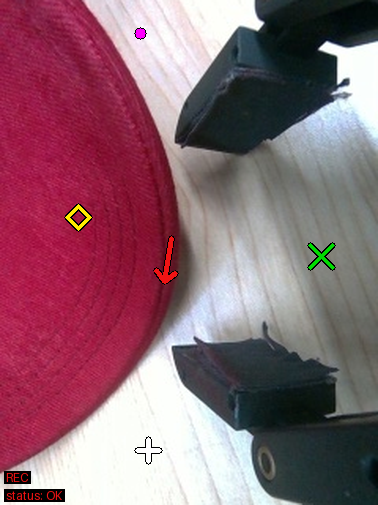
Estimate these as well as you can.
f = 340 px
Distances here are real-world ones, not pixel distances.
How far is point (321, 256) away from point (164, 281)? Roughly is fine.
About 0.05 m.
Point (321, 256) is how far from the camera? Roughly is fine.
About 0.11 m.
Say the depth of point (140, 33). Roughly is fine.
About 0.14 m.
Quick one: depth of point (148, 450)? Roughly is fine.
About 0.12 m.
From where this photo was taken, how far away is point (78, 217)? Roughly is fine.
About 0.13 m.
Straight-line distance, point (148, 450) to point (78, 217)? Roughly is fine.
About 0.09 m.
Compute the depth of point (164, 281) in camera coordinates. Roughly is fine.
About 0.11 m.
